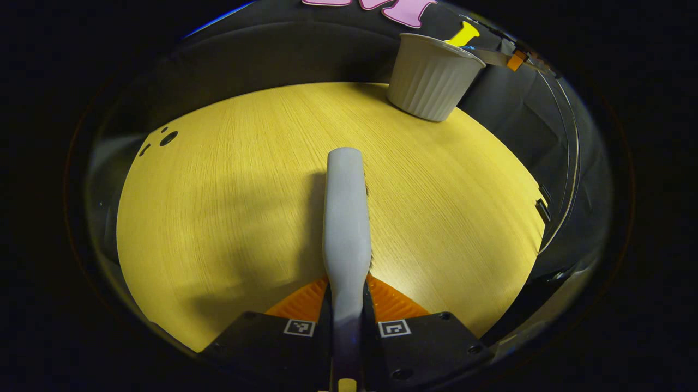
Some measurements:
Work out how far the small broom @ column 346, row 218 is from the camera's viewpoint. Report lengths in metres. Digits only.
0.121
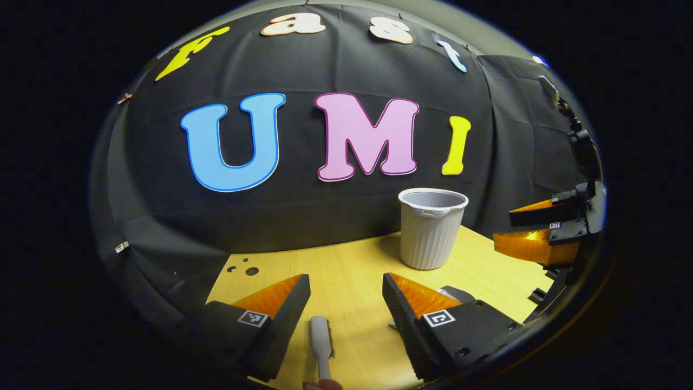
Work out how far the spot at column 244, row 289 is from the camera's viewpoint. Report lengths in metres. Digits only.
0.427
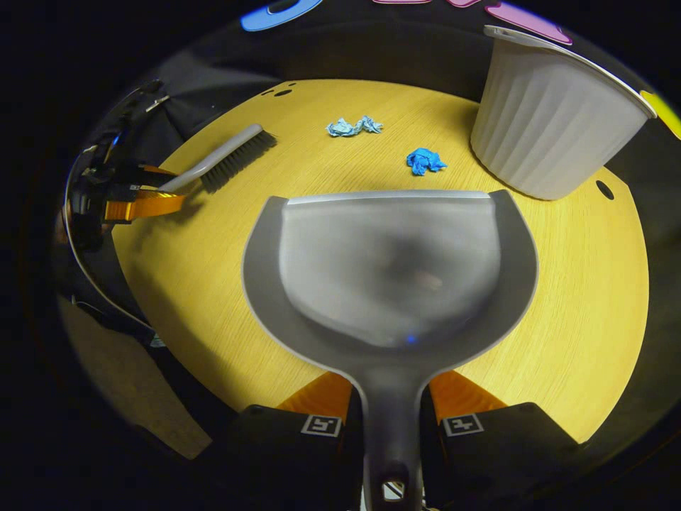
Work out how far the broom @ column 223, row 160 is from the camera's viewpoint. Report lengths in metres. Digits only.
0.302
